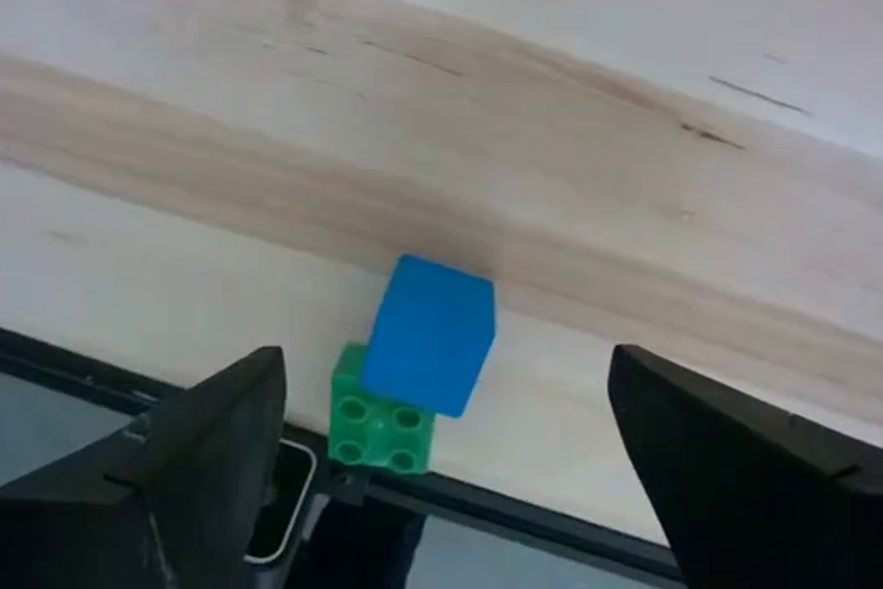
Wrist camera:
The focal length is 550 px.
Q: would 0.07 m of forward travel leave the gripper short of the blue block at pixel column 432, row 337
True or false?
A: false
